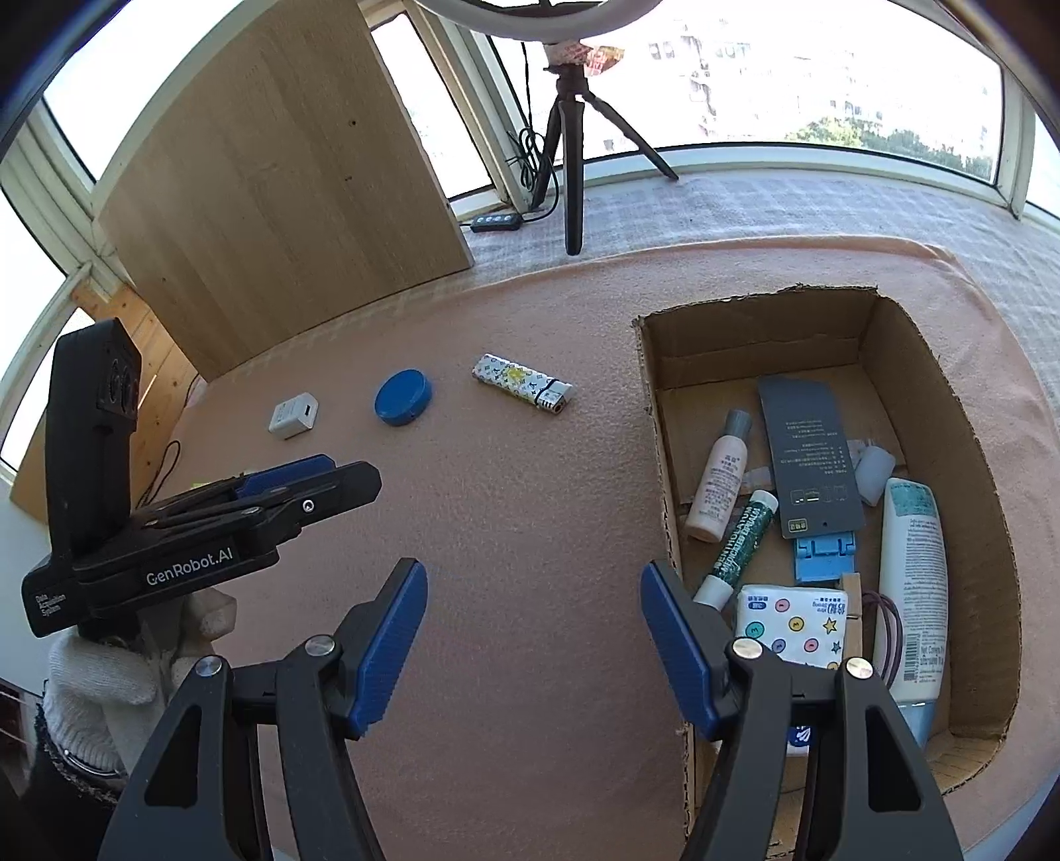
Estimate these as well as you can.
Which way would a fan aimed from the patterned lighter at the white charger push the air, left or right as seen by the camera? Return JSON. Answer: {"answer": "left"}
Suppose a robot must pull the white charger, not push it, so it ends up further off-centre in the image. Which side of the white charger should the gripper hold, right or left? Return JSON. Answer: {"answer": "left"}
